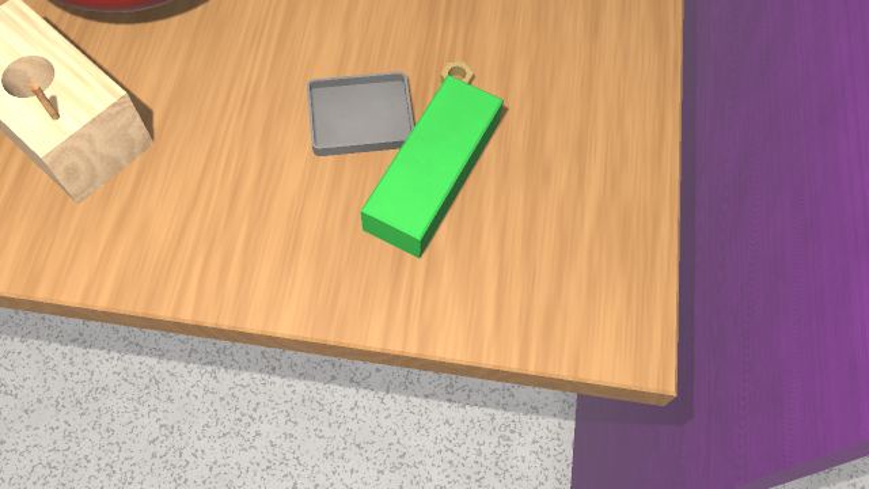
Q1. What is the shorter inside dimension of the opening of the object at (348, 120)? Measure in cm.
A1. About 5.1 centimetres.

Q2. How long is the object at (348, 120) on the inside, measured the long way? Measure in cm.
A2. About 6.4 centimetres.

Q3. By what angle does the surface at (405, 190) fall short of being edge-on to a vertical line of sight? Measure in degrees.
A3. About 90 degrees.

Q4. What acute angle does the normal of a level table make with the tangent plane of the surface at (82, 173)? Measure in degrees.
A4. About 0 degrees.

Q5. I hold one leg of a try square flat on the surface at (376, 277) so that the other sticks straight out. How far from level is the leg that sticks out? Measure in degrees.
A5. About 90 degrees.

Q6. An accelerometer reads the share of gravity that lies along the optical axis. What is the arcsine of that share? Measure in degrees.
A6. About 65 degrees.

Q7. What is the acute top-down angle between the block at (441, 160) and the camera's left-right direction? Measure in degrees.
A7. About 62 degrees.

